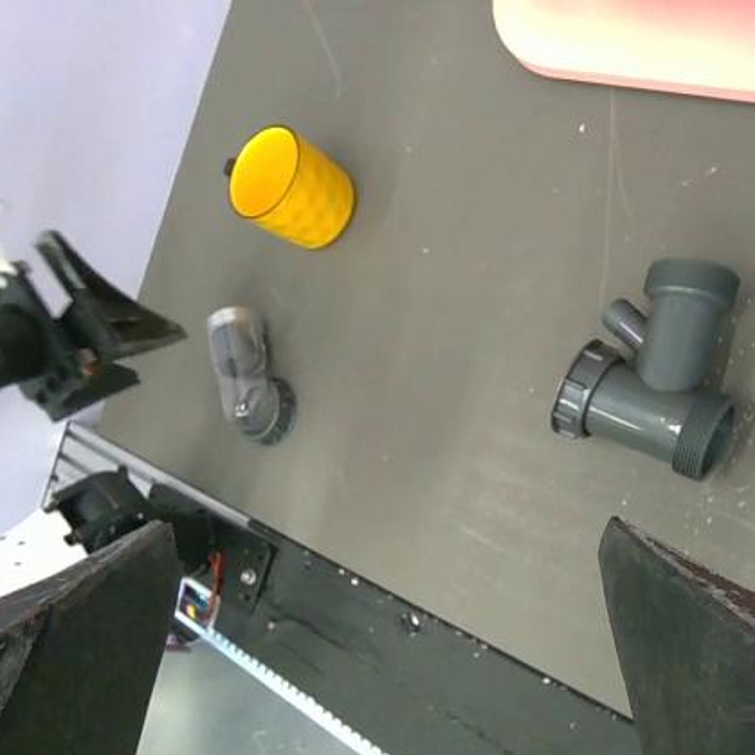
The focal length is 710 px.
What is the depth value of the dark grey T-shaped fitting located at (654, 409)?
about 43.4 cm

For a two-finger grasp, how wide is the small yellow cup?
about 11.6 cm

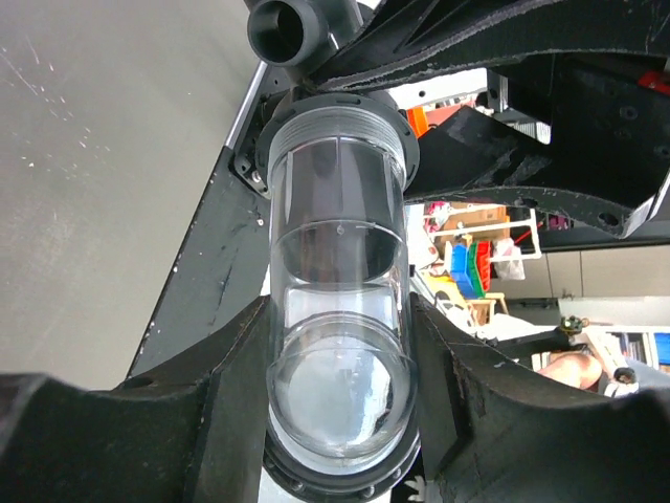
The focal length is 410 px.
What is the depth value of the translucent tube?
about 11.2 cm

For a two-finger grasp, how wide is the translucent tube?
about 4.6 cm

